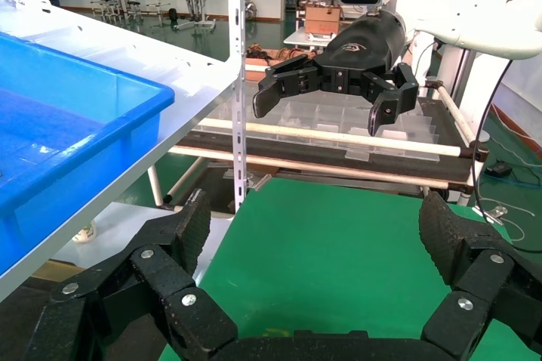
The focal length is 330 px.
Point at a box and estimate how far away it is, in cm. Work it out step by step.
Position in the image: (321, 16)
Opposite edges: (306, 20), (339, 21)
Size in the image = √((339 - 306)² + (21 - 20)²) = 33 px
Physical size ≈ 35.0 cm
Depth = focal length × physical size / size in the image = 330 × 35.0 / 33 = 350.0 cm
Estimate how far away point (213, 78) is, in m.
0.583
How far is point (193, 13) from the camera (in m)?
5.084
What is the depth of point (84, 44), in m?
0.570
